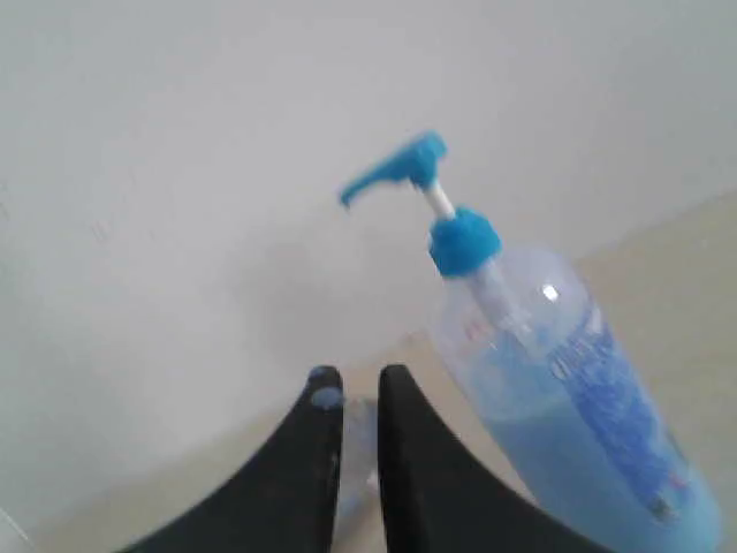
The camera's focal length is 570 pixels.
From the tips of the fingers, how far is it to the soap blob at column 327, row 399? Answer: 19 millimetres.
